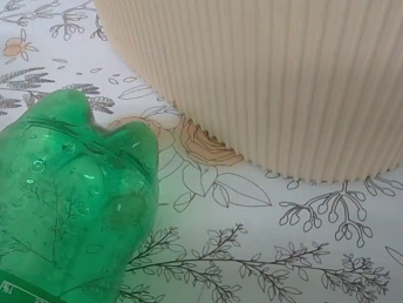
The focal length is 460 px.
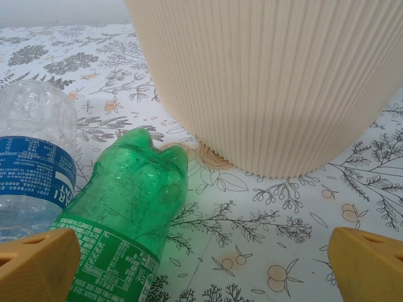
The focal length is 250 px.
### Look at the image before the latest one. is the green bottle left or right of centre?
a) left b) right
a

